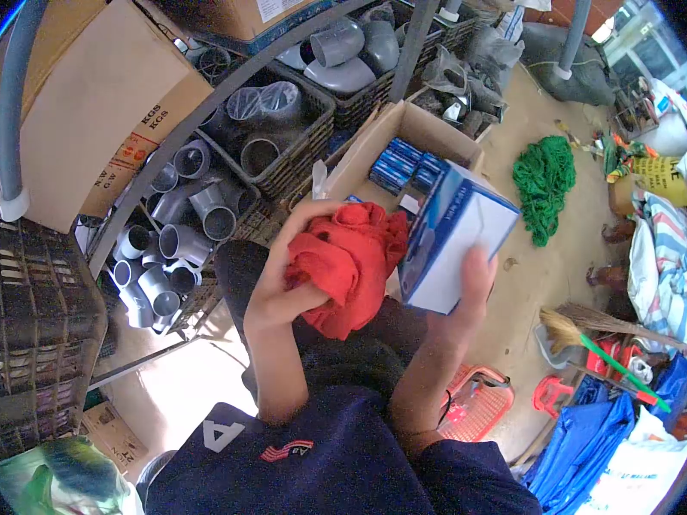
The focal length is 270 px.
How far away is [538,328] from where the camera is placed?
1034 mm

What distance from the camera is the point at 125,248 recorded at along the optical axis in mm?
690

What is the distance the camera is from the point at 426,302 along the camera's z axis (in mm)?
188

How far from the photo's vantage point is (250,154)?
71.4cm

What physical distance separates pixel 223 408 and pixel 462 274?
0.350 m

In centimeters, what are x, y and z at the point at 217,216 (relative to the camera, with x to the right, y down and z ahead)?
(-35.4, -11.7, 68.0)

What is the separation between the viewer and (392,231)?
0.682 feet

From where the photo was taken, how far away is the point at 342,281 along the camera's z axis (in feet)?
0.593

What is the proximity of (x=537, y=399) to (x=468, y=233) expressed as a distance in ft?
4.884

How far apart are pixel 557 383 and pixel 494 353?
1.664 feet

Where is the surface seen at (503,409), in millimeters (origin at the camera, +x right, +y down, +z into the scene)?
(676, 634, 827)

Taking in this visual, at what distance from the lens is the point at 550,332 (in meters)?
1.020

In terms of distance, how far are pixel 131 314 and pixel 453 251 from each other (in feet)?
2.999

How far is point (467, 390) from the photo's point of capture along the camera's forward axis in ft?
3.258

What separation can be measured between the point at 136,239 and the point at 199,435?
2.130 feet

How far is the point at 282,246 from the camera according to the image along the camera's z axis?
0.669 feet

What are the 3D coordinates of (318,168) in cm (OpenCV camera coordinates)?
(-7.0, -25.4, 72.7)
